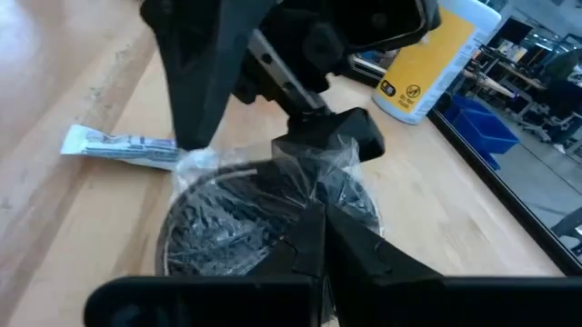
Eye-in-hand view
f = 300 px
### Estimate how far from the lens the spot at (561, 204) is. (Unit: meters) Round it. Reply in plain English.
Judging by eye, the spot at (561, 204) is 2.96 m from the camera.

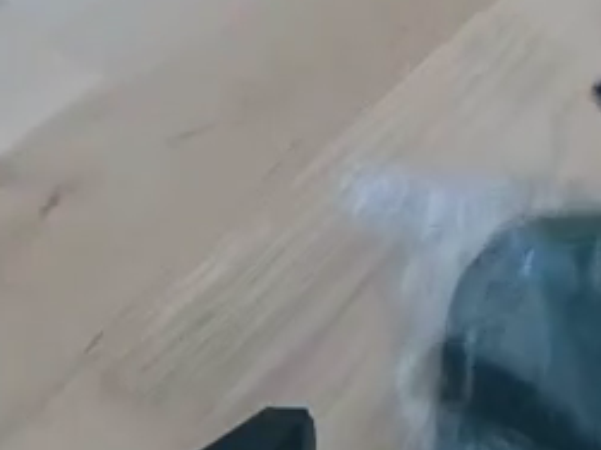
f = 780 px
### Estimate how far from the lens the spot at (3, 190) is. (Unit: meters) Round it. Reply in plain English.
Judging by eye, the spot at (3, 190) is 0.16 m from the camera.

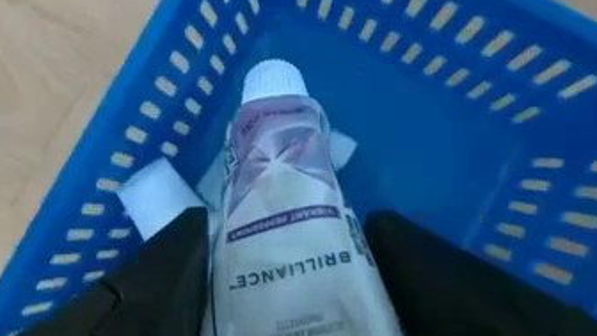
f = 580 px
### Estimate how far from the lens the spot at (464, 205) is. (Unit: meters) Round it. Reply in plain English.
Judging by eye, the spot at (464, 205) is 0.19 m from the camera.

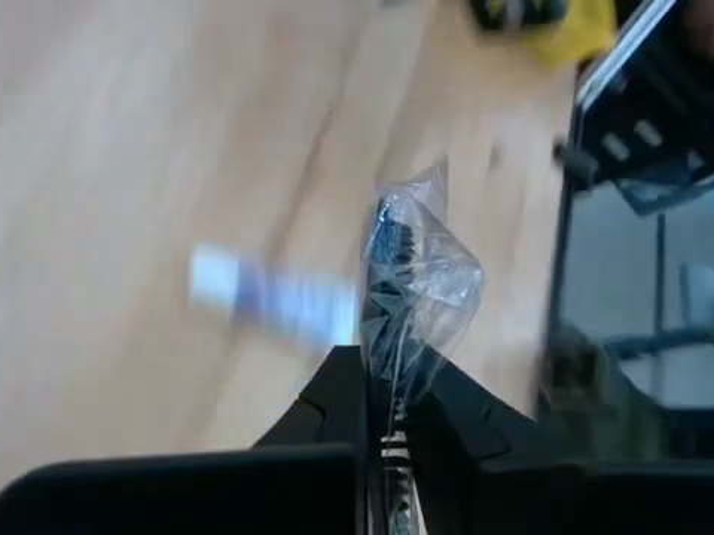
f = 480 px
### Estimate how far from the lens the spot at (558, 152) is. (Unit: meters) Round it. Reply in plain English.
Judging by eye, the spot at (558, 152) is 0.45 m from the camera.

